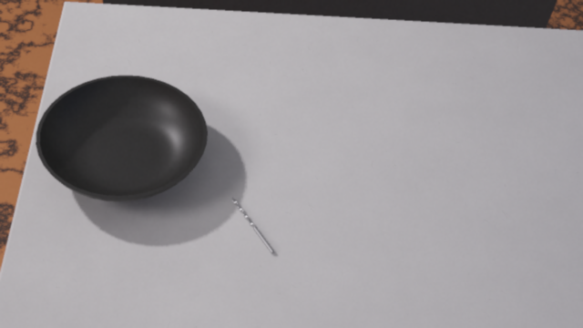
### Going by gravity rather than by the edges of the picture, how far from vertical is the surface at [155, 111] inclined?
54 degrees

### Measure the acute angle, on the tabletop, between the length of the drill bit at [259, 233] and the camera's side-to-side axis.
57 degrees

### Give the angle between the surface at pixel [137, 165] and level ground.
0 degrees

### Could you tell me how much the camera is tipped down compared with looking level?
49 degrees

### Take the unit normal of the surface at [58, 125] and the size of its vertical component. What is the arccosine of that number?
49 degrees

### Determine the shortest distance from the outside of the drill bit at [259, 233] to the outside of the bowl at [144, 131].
0.038 m

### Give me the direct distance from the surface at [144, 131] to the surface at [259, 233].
0.136 m

